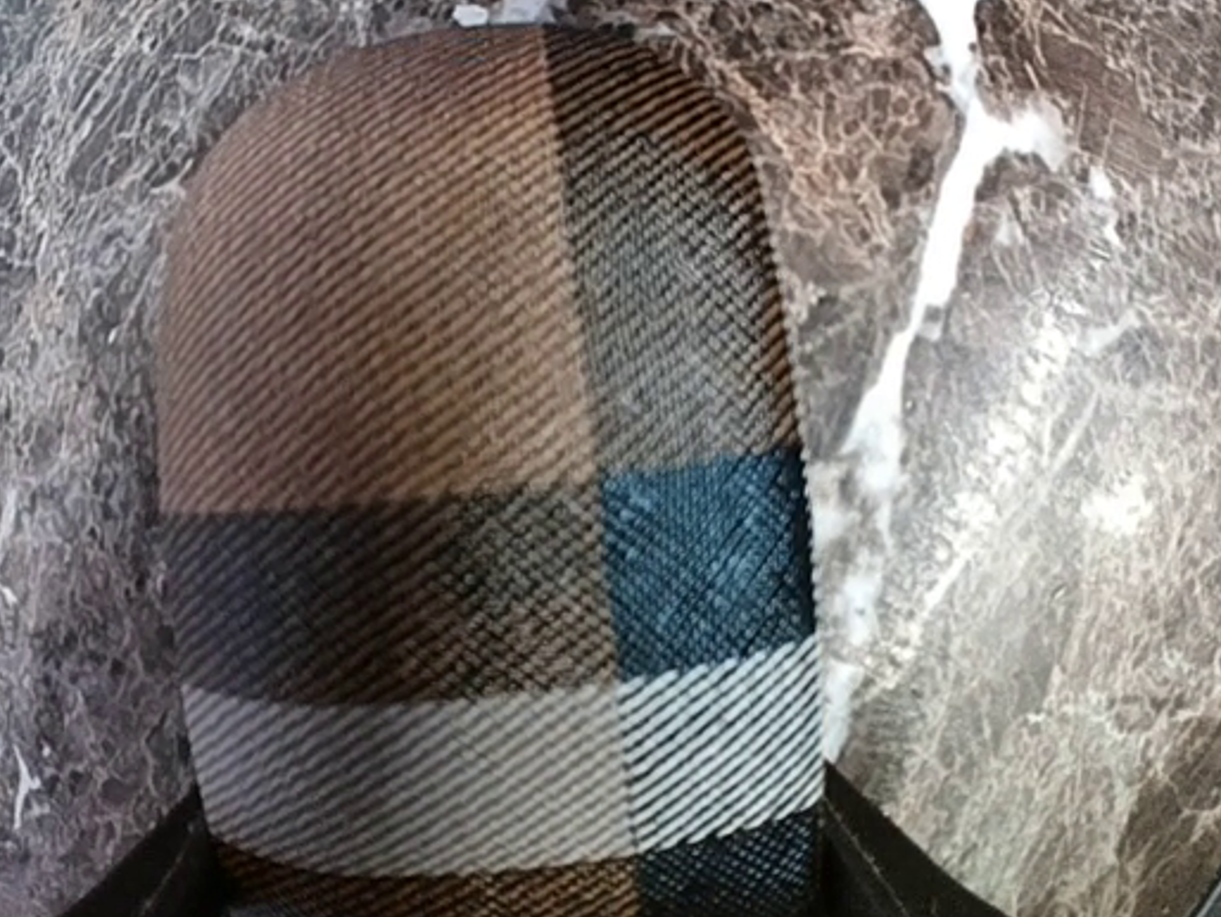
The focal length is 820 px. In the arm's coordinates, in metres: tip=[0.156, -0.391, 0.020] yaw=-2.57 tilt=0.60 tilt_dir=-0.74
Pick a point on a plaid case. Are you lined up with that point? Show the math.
Plaid case: pixel (485, 509)
Going straight down, the gripper lands at: (524, 796)
Error right in the picture ≈ 0.004 m
Error up in the picture ≈ 0.038 m
Picture right, in the arm's axes = (cos(yaw), sin(yaw)) = (cos(-2.57), sin(-2.57)) = (-0.841, -0.541)
Picture up, in the arm's axes = (-sin(yaw), cos(yaw)) = (0.541, -0.841)
Move = error right × picture right + error up × picture up = 0.004 × (-0.841, -0.541) + 0.038 × (0.541, -0.841) = (0.017, -0.034) m
Target = tip + move = (0.156, -0.391) + (0.017, -0.034) = (0.173, -0.425) m
Distance to move = √(0.017² + (-0.034)²) = 0.038 m
Lined up (within 0.02 m)? 0.038 ≥ 0.02, so no
